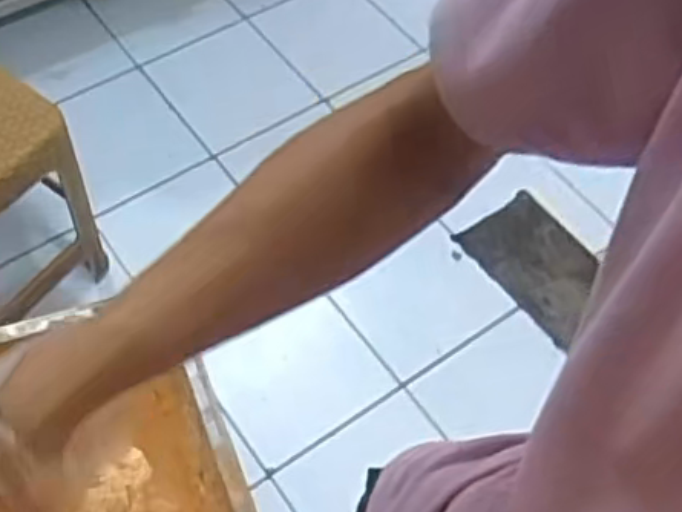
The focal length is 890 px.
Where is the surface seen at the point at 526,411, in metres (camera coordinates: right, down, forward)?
(0.339, 0.291, 1.838)

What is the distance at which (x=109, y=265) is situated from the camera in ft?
5.763

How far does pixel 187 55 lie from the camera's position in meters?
2.105

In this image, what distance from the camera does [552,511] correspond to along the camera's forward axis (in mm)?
421

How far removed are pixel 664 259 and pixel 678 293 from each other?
0.039 feet

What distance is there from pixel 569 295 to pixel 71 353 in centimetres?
163.0

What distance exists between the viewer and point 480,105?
391 millimetres

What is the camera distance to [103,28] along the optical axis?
2.051m

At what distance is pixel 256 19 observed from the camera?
2.224 meters

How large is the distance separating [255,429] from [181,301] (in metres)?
1.264

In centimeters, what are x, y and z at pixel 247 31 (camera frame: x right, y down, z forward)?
(-23.5, -56.6, 219.7)

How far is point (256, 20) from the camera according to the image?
87.52 inches

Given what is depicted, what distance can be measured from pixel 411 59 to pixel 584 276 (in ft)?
2.173

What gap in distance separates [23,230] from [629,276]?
5.192ft

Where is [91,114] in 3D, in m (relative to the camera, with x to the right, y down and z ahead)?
(-0.573, -0.325, 1.965)

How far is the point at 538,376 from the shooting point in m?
1.863

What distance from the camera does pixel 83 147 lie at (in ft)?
6.230

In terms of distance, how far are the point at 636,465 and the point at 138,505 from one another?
293mm
